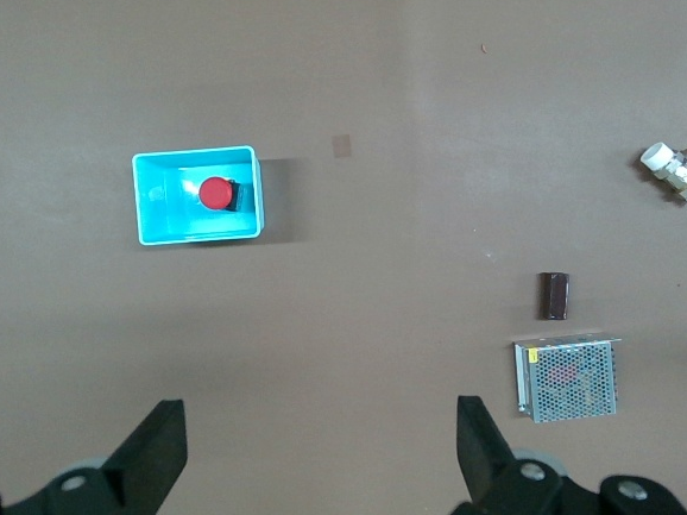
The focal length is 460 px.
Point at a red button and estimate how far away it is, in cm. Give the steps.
Position in the image: (215, 190)
Edge pixels: (199, 193), (233, 193)
Apparent span = 233 - 199 = 34 px
Real span ≈ 4.0 cm
Distance = focal length × real span / apparent span = 460 × 4.0 / 34 = 54.1 cm
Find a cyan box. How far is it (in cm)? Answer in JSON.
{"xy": [151, 200], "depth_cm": 56.9}
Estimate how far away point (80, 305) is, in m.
0.612
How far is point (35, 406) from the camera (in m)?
0.614
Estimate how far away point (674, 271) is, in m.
0.630
